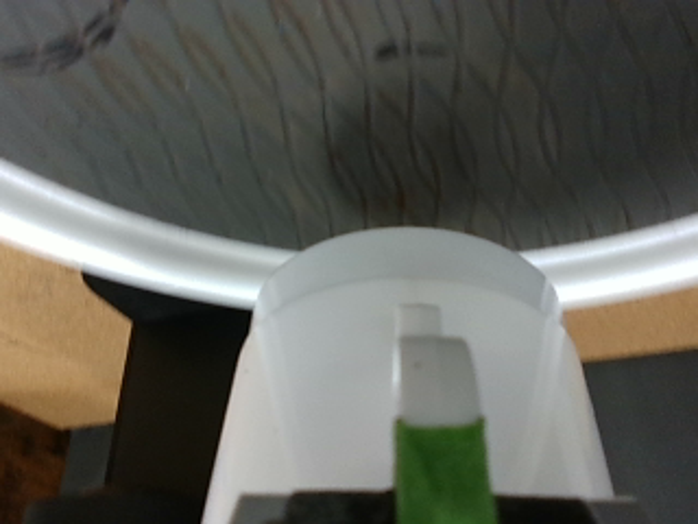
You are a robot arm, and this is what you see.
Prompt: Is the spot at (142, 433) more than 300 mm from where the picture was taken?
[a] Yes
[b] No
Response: a

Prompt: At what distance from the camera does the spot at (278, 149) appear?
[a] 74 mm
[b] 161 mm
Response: b

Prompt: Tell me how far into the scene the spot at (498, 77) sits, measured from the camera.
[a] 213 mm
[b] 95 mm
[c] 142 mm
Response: c

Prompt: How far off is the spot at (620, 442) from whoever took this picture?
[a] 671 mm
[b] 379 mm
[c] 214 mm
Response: a

